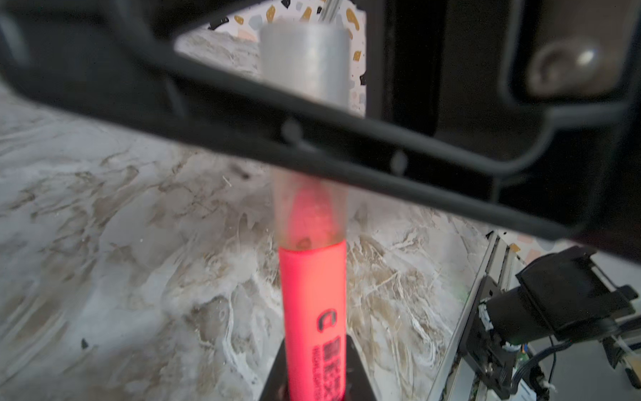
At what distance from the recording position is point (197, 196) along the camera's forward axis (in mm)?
261

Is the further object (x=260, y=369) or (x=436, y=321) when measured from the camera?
(x=436, y=321)

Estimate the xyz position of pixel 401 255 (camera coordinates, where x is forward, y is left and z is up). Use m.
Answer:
(0.361, -0.122, -0.080)

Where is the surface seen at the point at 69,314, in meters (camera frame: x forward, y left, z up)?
(0.157, 0.167, -0.071)

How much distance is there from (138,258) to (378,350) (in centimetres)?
23.9

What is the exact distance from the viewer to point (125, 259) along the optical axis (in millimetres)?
192

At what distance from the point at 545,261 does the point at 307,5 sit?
782 millimetres

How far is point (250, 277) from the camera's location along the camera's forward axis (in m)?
0.231

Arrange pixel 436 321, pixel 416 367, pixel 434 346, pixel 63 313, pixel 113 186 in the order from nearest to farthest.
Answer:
pixel 63 313 < pixel 113 186 < pixel 416 367 < pixel 434 346 < pixel 436 321

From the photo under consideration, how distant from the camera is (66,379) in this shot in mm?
138

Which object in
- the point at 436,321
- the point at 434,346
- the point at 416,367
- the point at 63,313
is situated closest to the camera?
the point at 63,313

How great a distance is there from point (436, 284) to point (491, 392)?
0.130 metres

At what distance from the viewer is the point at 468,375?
11.07 inches

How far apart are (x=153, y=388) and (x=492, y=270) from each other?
1.810 feet

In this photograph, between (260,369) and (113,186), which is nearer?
(260,369)

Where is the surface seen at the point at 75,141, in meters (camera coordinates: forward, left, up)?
(0.236, 0.235, 0.053)

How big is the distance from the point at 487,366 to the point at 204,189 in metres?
0.396

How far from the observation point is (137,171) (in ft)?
0.811

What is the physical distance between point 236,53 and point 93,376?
21.84 inches

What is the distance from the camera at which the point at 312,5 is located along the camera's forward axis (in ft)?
2.363

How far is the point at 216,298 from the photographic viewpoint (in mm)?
205

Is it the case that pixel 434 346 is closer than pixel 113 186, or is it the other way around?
pixel 113 186

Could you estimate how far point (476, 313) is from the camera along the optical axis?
346mm
